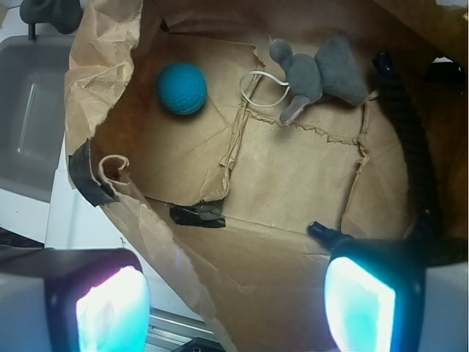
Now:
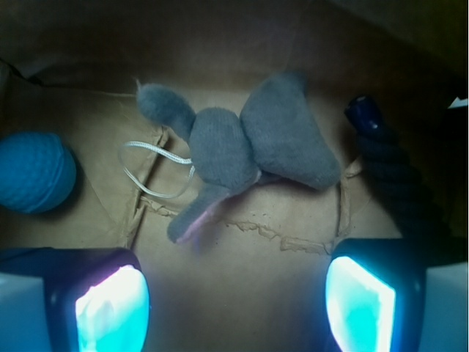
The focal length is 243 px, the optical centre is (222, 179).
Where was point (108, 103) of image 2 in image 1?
[220, 48]
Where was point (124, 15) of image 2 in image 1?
out of view
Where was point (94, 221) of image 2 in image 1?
[215, 122]
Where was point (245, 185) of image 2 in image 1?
[317, 97]
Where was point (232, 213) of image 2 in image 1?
[300, 119]
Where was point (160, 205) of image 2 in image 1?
[256, 114]
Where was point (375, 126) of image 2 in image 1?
[388, 69]
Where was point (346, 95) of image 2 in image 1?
[372, 50]
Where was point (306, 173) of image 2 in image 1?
[349, 93]
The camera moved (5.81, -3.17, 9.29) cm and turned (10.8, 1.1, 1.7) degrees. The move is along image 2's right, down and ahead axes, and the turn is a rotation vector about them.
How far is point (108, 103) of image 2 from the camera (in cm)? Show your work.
Same point in image 1: (220, 48)
Lens distortion: small
Without the rotation = (220, 48) rotated by (-10.8, -1.1, -1.7) degrees = (213, 102)
Disparity in x = 213 − 108 = 105 px
Pixels from centre = 213 − 222 = -9 px
Depth = (focal length × move right − pixels from centre × move ahead) ÷ disparity = (243 × 5.81 − (-9) × 9.29) ÷ 105 = (1411.83 − (-83.61)) ÷ 105 = 1495.44 ÷ 105 = 14.2 cm
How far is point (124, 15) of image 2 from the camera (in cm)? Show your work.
Same point in image 1: out of view, so can't triangulate
Estimated depth ≈ 11.0 cm
